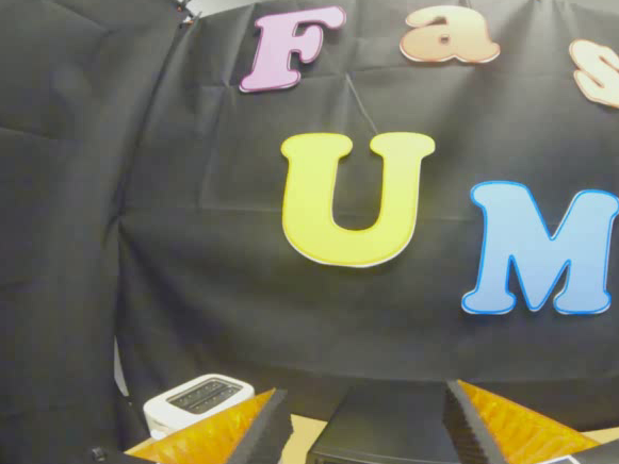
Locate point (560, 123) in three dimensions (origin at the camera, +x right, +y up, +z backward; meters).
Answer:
(0.549, 0.286, -0.575)

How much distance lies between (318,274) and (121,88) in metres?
0.880

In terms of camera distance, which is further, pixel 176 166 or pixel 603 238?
pixel 176 166

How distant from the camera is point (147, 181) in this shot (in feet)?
3.082

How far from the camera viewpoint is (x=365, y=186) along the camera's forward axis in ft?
2.453

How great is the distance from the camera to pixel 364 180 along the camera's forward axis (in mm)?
749

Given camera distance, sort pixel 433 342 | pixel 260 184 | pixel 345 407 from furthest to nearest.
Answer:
pixel 260 184 > pixel 433 342 > pixel 345 407

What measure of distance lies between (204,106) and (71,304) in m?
0.729

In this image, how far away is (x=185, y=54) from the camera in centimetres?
95.6

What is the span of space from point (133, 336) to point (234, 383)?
0.471m

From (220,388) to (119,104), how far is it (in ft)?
3.054

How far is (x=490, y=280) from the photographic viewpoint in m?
0.634

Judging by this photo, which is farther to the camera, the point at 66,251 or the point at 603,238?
the point at 66,251

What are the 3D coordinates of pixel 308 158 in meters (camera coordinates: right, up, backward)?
(-0.006, 0.196, -0.778)

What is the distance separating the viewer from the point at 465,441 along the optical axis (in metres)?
0.094

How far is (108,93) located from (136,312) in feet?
2.476

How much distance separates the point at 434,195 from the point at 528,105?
0.336m

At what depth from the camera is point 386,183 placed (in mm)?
715

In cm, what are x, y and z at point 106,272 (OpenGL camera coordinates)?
(-59.6, -12.6, -85.9)

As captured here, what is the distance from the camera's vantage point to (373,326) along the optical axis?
0.713 metres

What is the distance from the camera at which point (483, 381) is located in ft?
2.023

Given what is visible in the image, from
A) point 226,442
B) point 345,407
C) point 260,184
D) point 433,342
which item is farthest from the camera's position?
point 260,184

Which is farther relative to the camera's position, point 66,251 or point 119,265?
point 119,265
